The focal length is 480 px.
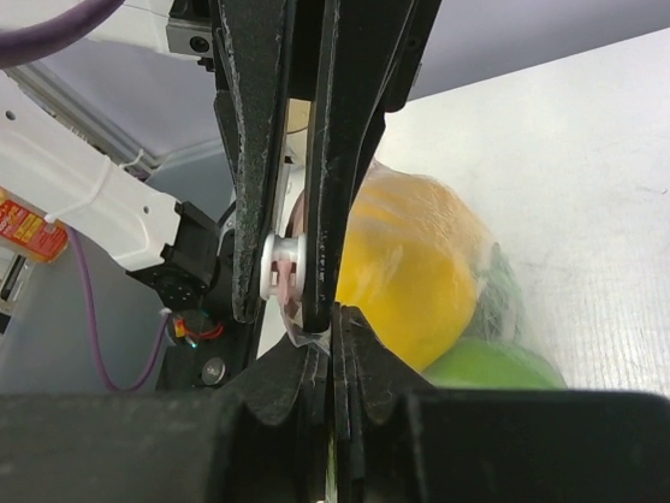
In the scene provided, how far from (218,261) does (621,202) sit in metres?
0.388

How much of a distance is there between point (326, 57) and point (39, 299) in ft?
2.673

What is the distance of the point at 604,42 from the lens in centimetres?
53.3

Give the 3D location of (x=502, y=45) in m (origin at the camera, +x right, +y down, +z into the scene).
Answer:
(0.197, -0.243, 0.554)

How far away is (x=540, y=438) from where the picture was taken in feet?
0.103

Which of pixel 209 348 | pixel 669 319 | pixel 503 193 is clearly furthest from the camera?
pixel 209 348

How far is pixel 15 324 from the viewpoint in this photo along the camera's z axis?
74.7 cm

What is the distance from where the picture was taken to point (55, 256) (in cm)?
76.9

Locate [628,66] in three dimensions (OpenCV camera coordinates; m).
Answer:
(0.294, -0.185, 0.468)

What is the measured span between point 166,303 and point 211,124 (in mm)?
351

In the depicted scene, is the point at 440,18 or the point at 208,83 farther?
the point at 208,83

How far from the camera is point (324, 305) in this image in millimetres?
107

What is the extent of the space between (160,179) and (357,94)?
724 mm

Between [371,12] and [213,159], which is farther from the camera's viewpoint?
[213,159]

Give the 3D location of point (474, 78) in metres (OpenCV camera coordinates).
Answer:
(0.176, -0.218, 0.595)

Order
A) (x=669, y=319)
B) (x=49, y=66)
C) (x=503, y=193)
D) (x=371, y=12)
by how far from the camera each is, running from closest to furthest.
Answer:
1. (x=371, y=12)
2. (x=669, y=319)
3. (x=503, y=193)
4. (x=49, y=66)

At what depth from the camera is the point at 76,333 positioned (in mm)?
662

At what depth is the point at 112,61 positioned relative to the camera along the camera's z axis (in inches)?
24.89

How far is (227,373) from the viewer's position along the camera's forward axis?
506mm

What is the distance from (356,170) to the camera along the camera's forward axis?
0.344 ft

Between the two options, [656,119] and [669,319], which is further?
[656,119]

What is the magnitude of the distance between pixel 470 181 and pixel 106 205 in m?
0.345

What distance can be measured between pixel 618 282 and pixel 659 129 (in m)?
0.156
